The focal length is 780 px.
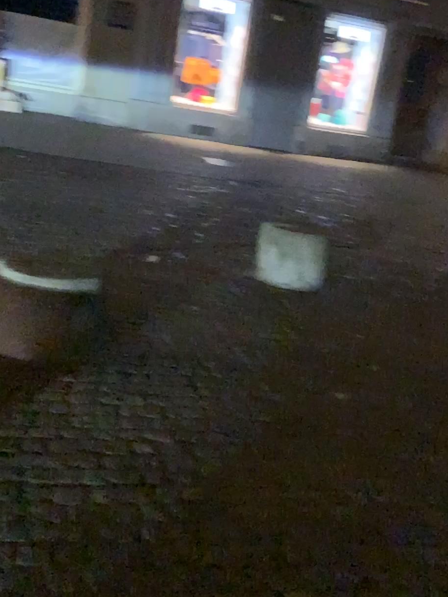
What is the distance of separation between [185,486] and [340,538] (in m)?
0.53

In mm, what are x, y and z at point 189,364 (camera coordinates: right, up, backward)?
(-159, -309, -3660)

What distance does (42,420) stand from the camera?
2929 millimetres

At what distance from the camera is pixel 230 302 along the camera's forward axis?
4.70m

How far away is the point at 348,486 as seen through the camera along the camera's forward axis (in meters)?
2.76

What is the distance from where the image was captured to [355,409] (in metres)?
3.45

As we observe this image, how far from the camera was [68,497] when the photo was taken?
2446 mm

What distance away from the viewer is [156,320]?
165 inches

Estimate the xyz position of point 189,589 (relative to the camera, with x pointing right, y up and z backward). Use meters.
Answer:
(-0.09, -0.77, -2.10)

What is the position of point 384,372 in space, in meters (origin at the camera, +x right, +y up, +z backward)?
(0.82, -0.38, -3.97)

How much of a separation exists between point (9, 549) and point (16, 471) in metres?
0.42

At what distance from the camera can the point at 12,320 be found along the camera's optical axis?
3.41 m

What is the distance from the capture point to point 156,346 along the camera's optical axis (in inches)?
151

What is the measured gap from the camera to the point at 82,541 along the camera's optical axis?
224 cm
